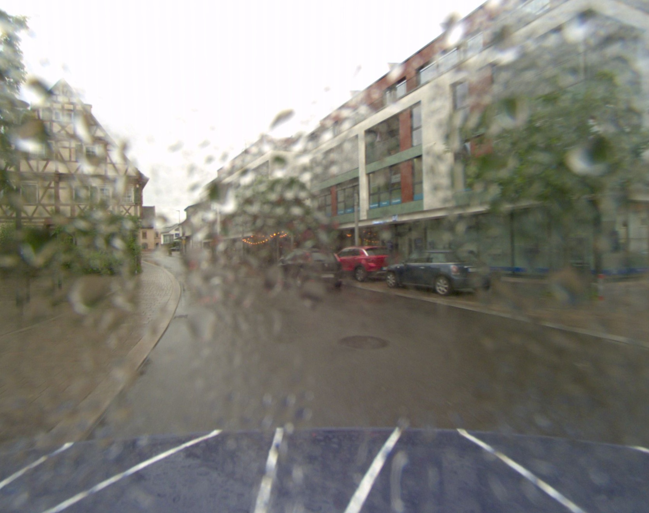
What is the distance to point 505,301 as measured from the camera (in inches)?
431

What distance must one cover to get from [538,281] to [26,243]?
26311 millimetres

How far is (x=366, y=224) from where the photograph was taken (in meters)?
24.0

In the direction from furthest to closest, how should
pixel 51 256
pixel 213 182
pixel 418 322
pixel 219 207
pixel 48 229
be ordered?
1. pixel 213 182
2. pixel 219 207
3. pixel 48 229
4. pixel 51 256
5. pixel 418 322

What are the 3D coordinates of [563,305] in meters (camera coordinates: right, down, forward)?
(6.59, 1.36, 10.87)

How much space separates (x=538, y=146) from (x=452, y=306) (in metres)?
4.76

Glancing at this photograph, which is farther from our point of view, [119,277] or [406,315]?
[119,277]

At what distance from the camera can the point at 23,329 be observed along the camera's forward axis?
6.70 metres

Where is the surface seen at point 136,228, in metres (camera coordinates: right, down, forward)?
(-13.93, -2.03, 24.30)

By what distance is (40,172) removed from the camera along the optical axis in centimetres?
2151

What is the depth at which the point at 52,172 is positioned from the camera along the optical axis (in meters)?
21.9

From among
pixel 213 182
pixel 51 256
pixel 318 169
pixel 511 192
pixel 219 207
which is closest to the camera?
pixel 511 192

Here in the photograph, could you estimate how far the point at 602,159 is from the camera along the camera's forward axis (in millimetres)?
11069

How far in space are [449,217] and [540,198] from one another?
701 cm

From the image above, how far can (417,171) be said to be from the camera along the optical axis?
20.2 meters

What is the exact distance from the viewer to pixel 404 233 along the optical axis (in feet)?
75.3

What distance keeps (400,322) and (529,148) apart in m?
7.38

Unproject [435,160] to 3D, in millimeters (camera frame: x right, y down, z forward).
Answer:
(5404, -4833, 18437)

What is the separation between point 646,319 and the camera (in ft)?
29.2

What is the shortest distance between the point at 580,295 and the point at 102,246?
23456mm

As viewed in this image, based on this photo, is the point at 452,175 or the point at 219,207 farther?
the point at 219,207

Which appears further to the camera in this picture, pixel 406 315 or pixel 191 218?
pixel 191 218

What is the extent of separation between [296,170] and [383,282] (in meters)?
16.8
